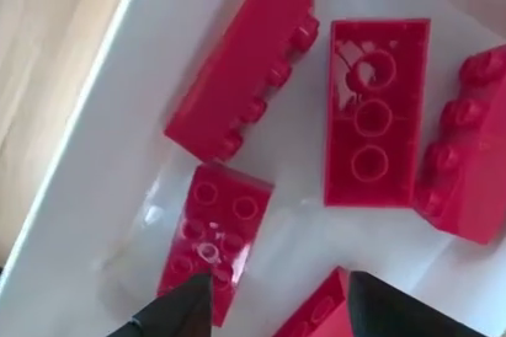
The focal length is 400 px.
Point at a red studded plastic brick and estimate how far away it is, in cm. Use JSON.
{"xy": [270, 35], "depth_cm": 13.1}
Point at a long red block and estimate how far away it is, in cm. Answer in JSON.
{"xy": [227, 201], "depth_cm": 15.6}
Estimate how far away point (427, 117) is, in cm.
15.8
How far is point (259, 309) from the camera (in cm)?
19.1
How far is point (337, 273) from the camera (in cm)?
17.3
